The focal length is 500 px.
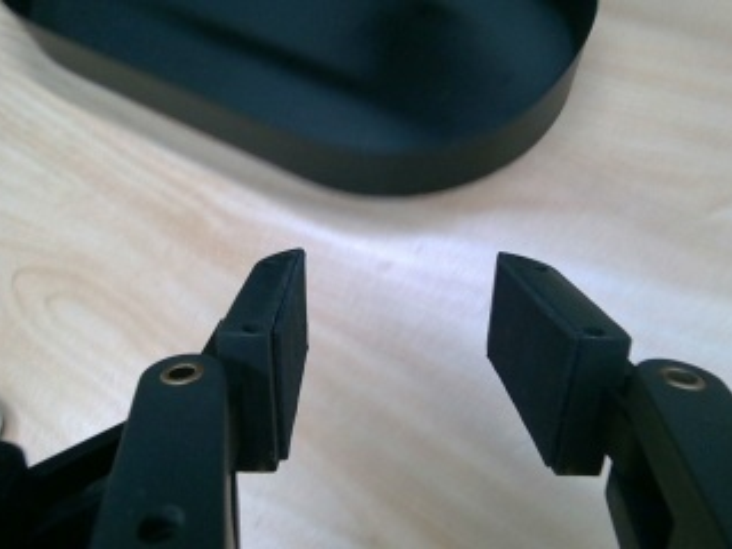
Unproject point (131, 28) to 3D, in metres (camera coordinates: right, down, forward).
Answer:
(-0.119, -0.125, 0.249)

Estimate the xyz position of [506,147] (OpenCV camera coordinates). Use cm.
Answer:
(5.1, -4.6, 18.0)

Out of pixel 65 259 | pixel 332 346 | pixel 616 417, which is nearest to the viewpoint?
pixel 616 417

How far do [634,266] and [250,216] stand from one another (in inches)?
5.57

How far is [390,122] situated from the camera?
206mm

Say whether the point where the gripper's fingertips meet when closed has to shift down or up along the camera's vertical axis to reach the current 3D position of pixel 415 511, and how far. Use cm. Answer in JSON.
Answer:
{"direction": "down", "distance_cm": 6.4}

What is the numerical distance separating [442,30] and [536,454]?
18.1 cm

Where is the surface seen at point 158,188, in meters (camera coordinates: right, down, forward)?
(-0.087, -0.036, 0.207)

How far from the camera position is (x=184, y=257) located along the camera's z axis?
19.2 cm

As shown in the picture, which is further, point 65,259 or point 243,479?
point 65,259

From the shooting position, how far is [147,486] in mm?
50

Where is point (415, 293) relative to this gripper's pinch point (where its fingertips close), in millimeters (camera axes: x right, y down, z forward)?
(10, 0, 63)

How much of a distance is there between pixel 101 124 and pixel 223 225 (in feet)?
0.287

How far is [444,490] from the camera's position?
0.149 meters

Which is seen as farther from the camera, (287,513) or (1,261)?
(1,261)

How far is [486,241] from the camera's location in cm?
18.1

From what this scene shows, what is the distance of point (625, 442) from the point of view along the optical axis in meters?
0.071

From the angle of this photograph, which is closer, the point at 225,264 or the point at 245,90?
the point at 225,264

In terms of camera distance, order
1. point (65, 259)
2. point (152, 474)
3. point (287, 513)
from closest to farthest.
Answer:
point (152, 474) < point (287, 513) < point (65, 259)

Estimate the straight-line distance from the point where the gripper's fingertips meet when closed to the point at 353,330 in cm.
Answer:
6.2

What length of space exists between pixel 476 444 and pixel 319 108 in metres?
0.148

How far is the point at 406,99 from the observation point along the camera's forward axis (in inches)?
8.27

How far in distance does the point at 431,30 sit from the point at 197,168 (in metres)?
0.121

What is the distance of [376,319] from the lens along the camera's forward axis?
0.568ft

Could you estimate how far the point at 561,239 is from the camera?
17.8cm

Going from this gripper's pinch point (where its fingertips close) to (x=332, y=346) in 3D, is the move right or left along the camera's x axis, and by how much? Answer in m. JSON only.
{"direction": "left", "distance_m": 0.018}
